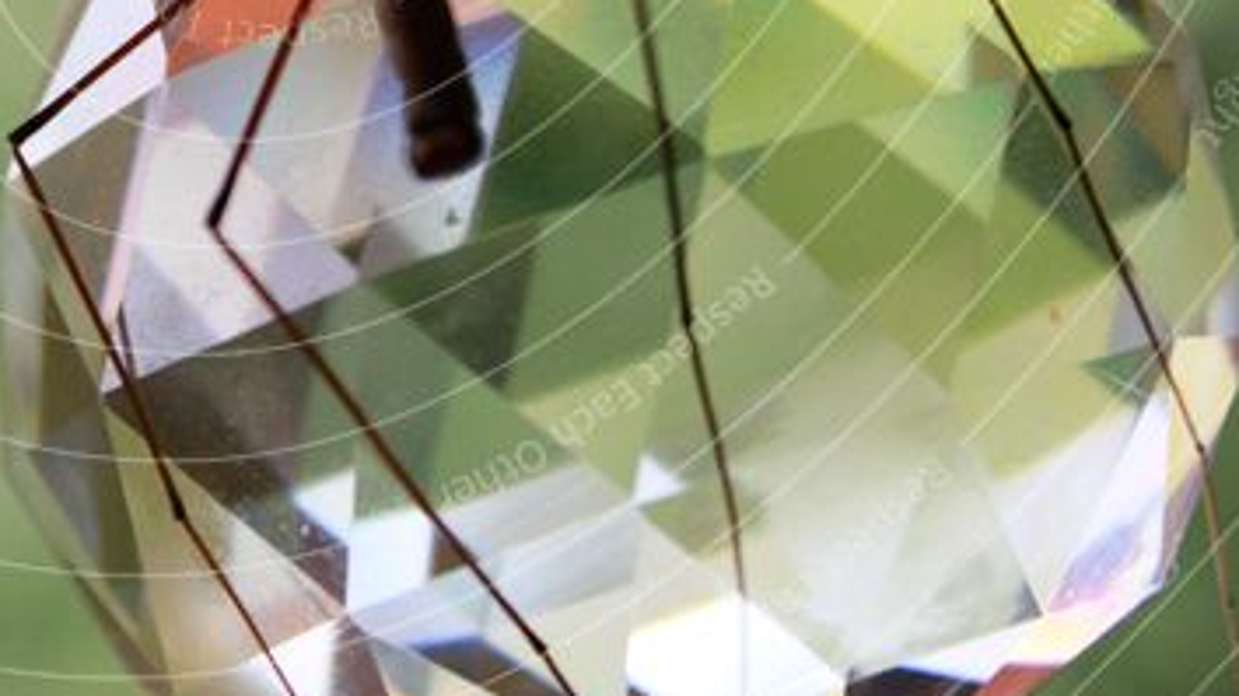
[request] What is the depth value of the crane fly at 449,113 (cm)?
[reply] It's about 14.0cm away.
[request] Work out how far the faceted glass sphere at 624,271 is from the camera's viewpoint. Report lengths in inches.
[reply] That's 5.6in.
